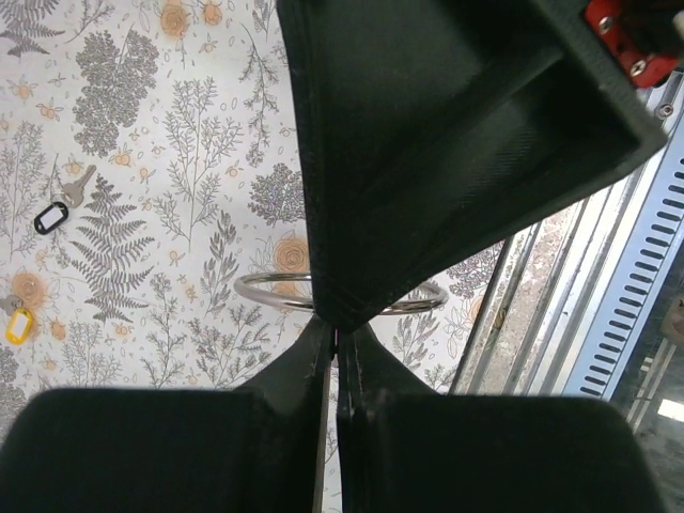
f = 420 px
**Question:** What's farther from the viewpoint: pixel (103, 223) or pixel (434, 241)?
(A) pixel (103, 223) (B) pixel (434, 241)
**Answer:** A

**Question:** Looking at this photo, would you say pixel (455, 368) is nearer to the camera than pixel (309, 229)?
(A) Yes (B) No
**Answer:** B

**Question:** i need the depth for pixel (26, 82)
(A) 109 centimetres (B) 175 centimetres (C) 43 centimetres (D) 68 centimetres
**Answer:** C

